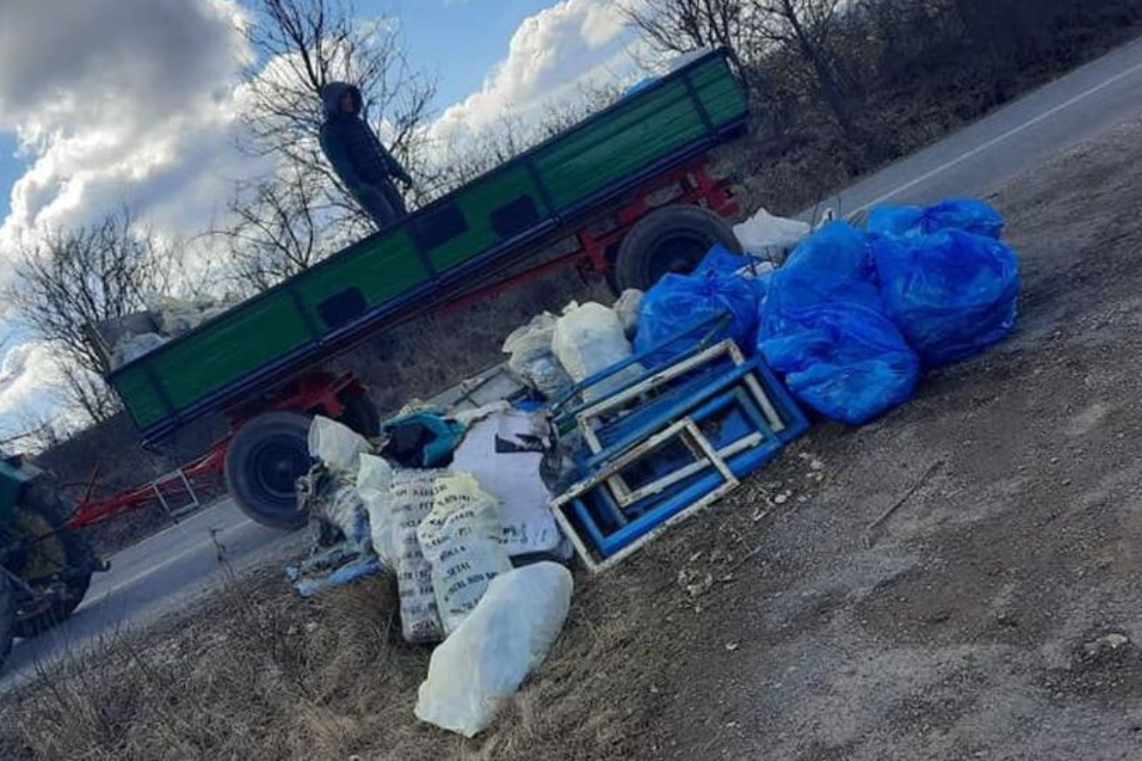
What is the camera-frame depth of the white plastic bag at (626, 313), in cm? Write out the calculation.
Edge pixels: (638, 289), (627, 338)
Real size parallel to the image plane ≈ 33.7 cm
Apparent size = sqrt((638 - 627)^2 + (338 - 289)^2) = 50 px
Focal length ≈ 990 px
Distance = focal length * real size / apparent size = 990 * 33.7 / 50 = 667.3 cm
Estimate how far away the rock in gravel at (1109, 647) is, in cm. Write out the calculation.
Edge pixels: (1083, 653), (1129, 638)
Real size parallel to the image plane ≈ 13.2 cm
Apparent size = sqrt((1129 - 1083)^2 + (653 - 638)^2) = 48 px
Distance = focal length * real size / apparent size = 990 * 13.2 / 48 = 272.2 cm
